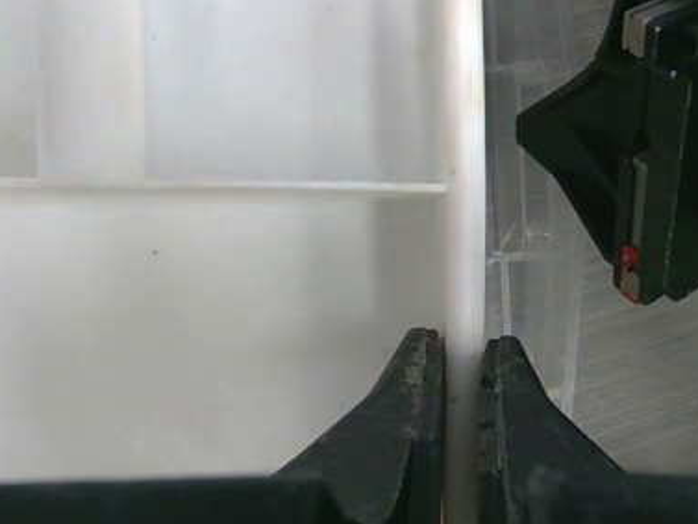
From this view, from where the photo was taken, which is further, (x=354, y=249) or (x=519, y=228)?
(x=519, y=228)

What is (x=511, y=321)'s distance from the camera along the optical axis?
1.159ft

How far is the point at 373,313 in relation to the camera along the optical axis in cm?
19.2

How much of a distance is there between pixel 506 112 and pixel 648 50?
18.8 centimetres

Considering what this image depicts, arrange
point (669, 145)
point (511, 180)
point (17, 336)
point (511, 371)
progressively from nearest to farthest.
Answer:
point (511, 371)
point (669, 145)
point (17, 336)
point (511, 180)

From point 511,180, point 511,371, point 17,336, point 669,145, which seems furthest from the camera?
point 511,180

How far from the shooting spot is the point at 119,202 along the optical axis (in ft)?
0.650

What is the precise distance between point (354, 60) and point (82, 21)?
0.069m

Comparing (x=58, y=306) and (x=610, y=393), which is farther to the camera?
(x=610, y=393)

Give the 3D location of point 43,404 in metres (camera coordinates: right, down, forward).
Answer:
(-0.070, 0.033, 0.198)

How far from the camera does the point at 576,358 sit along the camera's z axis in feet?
1.164

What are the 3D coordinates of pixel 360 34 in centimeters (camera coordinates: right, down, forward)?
(0.4, -6.1, 21.5)

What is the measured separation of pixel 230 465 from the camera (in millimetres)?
192

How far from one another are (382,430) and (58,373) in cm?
12.5

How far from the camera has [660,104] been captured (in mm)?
175

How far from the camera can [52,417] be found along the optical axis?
7.79 inches

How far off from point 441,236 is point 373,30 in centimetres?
9.4

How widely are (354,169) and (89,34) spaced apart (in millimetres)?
75

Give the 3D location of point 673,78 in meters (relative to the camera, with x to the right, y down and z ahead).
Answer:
(0.071, -0.041, 0.168)

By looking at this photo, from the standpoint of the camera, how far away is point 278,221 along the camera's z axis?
0.196 metres

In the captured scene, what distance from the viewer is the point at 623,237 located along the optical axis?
0.212 meters

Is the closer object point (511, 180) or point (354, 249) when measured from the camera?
point (354, 249)

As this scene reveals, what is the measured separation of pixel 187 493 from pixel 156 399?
167mm
